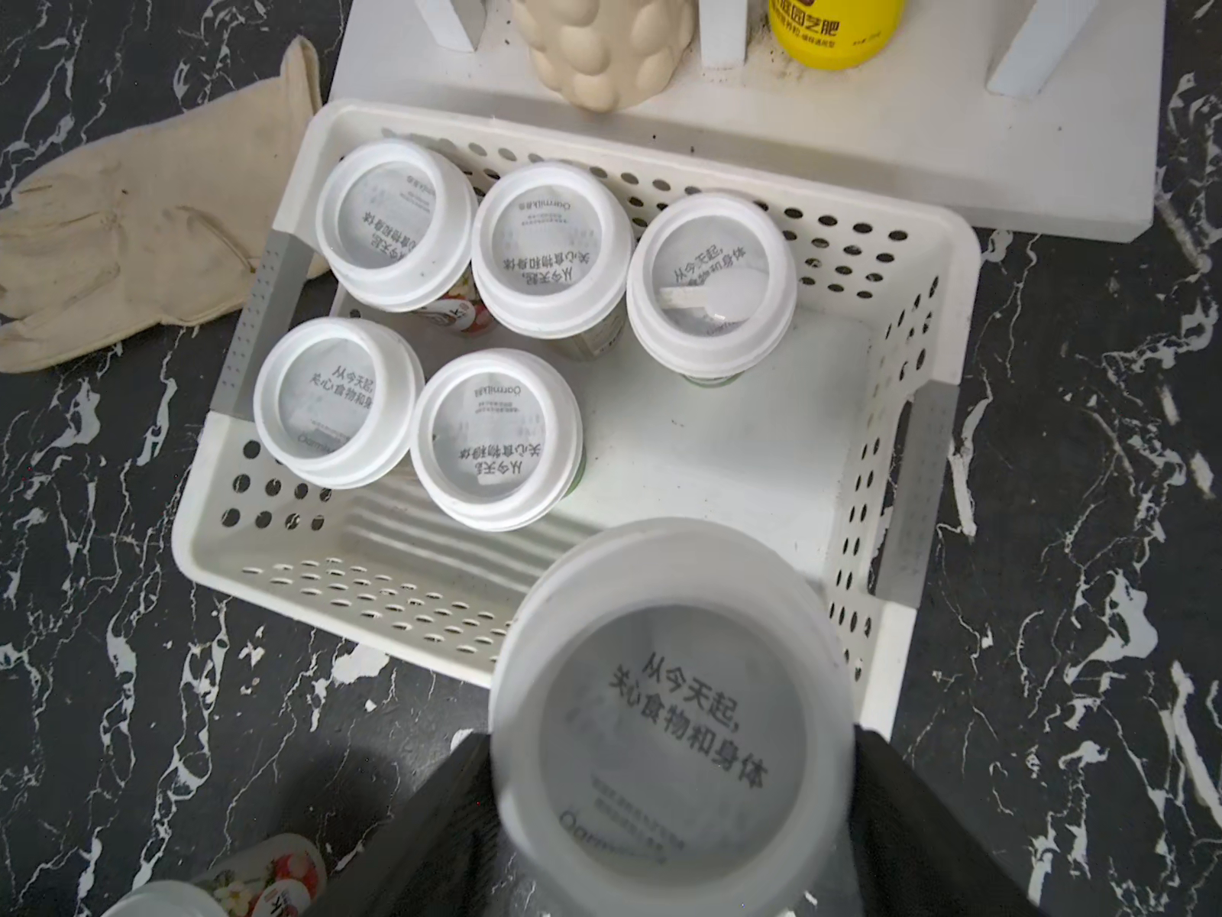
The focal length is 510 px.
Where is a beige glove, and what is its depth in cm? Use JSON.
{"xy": [133, 231], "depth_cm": 32.6}
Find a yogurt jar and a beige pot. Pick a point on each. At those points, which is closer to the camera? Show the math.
Yogurt jar: pixel (551, 227), depth: about 22.8 cm
Beige pot: pixel (606, 49), depth: about 25.3 cm
Comparison: 22.8 < 25.3
Answer: yogurt jar
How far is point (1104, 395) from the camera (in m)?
0.27
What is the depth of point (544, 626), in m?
0.08
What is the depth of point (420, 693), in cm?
28.2
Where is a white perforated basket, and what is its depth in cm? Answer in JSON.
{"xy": [805, 456], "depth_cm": 27.5}
